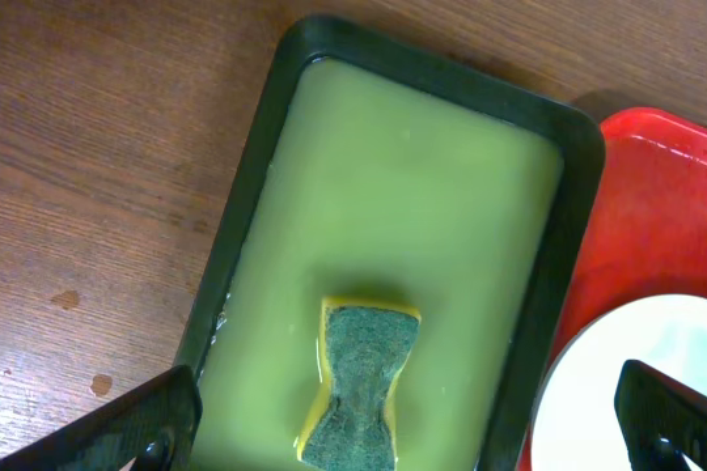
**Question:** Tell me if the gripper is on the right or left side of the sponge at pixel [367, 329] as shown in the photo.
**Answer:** right

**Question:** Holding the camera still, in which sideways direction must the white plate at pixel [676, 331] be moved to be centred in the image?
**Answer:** left

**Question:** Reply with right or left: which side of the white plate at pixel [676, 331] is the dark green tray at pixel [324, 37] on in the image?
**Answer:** left

